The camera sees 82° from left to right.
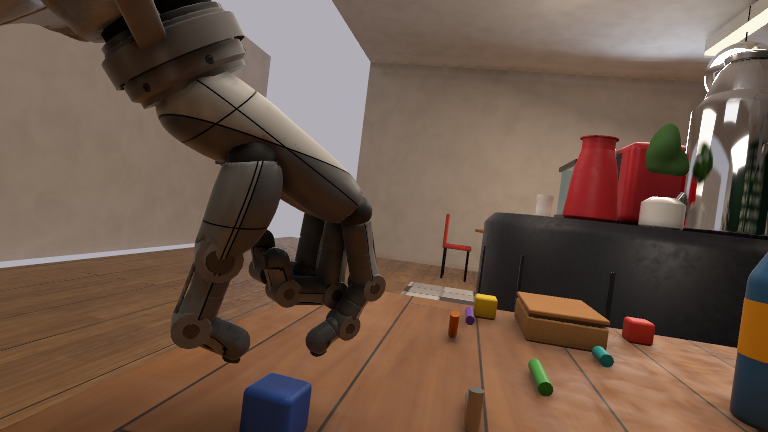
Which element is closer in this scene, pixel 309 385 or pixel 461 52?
pixel 309 385

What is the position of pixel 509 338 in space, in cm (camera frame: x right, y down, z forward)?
(15.0, 14.6, 52.4)

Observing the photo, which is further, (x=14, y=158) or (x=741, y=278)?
(x=14, y=158)

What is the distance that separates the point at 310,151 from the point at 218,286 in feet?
0.262

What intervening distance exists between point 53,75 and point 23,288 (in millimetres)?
2273

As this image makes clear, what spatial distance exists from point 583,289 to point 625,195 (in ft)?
2.699

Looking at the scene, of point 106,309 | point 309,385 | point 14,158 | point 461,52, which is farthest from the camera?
point 461,52

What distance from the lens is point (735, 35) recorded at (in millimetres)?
4821

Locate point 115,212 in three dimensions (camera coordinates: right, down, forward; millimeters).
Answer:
(-3256, -42, 5317)

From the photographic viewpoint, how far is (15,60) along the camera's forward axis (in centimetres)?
397.4

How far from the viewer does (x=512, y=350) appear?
1.562 ft

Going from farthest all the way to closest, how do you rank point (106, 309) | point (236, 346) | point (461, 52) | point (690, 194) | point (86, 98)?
point (461, 52) → point (86, 98) → point (106, 309) → point (690, 194) → point (236, 346)

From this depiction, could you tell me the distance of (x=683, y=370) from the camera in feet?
1.575

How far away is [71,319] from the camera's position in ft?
9.003

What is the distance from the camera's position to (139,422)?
9.74 inches

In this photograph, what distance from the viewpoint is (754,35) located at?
191.75 inches

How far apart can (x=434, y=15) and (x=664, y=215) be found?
465.2 centimetres

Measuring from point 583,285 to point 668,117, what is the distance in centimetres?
642.4

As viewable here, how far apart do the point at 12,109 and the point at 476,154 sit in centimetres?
630.1

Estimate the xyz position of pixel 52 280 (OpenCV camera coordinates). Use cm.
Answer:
(-273.9, 53.3, 362.4)

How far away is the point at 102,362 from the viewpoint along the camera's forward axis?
2.179 meters

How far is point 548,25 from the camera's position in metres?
5.789

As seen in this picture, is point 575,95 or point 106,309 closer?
point 106,309
